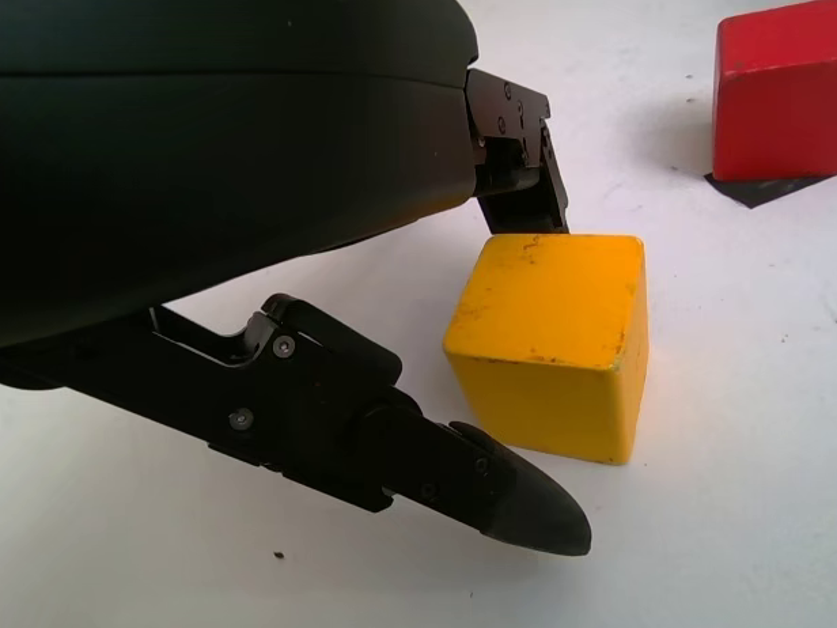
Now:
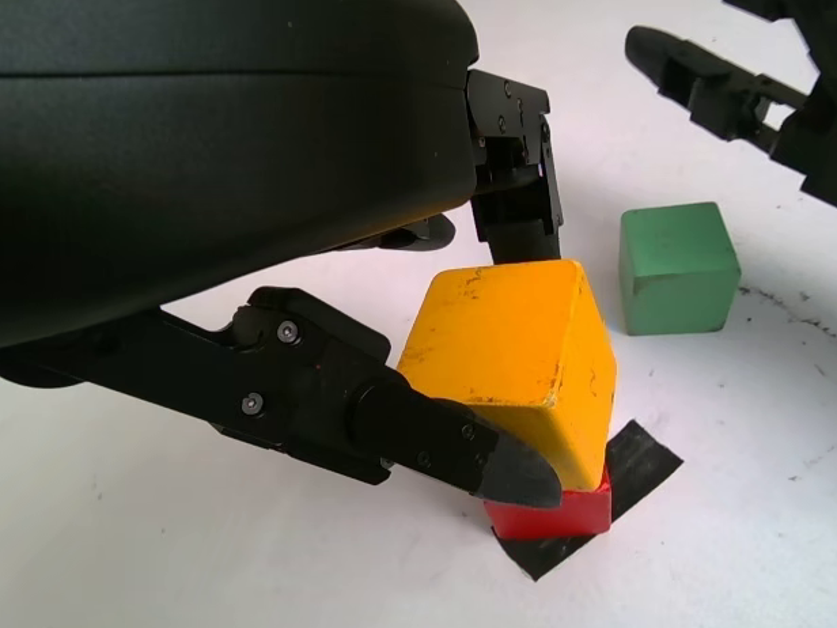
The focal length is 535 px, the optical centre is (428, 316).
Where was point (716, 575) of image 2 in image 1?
out of view
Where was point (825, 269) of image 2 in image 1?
out of view
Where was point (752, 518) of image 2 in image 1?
out of view
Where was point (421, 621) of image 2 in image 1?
hidden
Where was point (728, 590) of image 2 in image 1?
out of view
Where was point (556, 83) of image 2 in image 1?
out of view
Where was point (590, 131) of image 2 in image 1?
out of view
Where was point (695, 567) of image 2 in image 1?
out of view
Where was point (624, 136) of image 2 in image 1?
out of view
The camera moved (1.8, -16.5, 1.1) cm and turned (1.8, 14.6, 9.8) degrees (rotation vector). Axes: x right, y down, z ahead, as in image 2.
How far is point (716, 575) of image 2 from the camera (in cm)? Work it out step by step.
Match in image 1: out of view, so can't triangulate
Depth ≈ 22.0 cm
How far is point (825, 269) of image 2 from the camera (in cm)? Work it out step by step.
Match in image 1: out of view, so can't triangulate
Depth ≈ 28.9 cm
